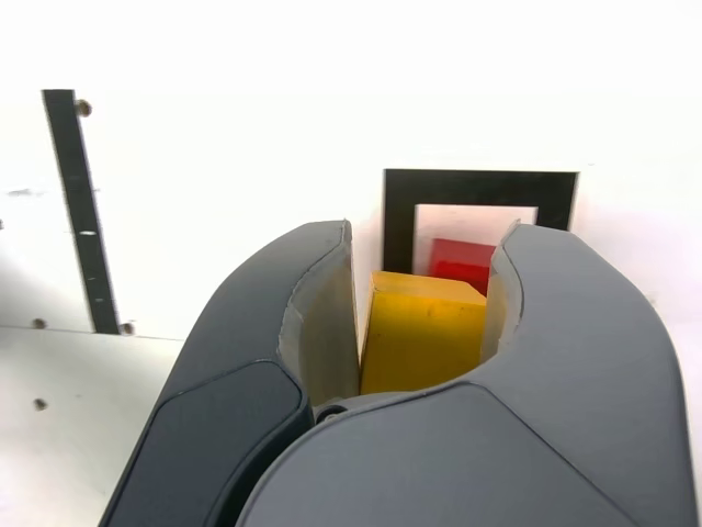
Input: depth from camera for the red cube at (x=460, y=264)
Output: 194 mm
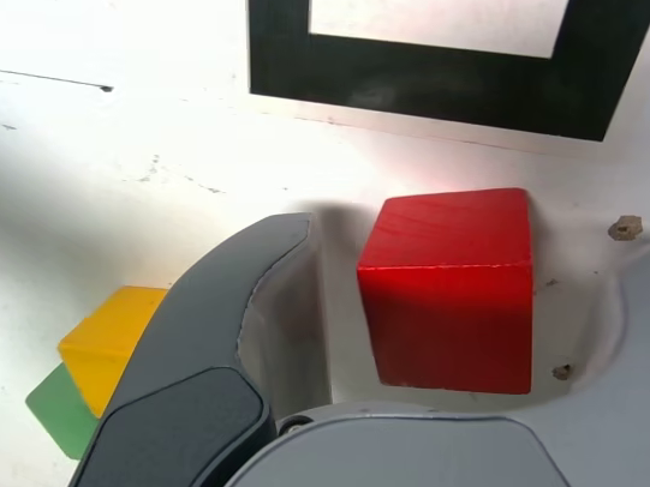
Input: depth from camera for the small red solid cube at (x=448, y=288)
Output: 106 mm
